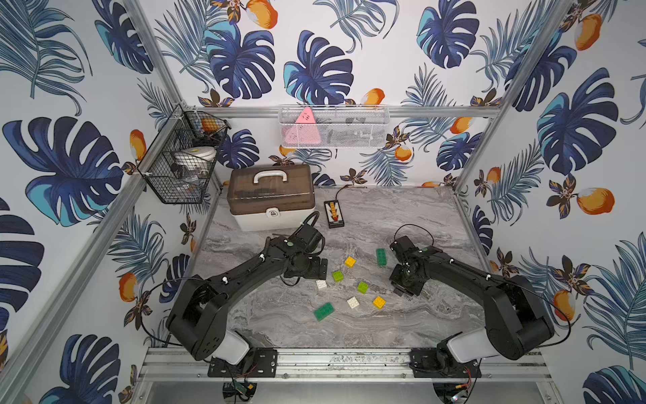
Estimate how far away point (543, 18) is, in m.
0.742
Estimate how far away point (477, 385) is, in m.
0.696
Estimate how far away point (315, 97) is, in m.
0.921
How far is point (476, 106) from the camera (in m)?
0.951
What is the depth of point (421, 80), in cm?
87.6
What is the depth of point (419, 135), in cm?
104.3
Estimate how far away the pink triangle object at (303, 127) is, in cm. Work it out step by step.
Edges: (303, 109), (303, 145)
True size: about 12.7 cm
Size in the image = 145 - 109 = 36 px
Focal length: about 250 px
Depth = focal length * true size / size in the image = 250 * 12.7 / 36 = 88.2 cm
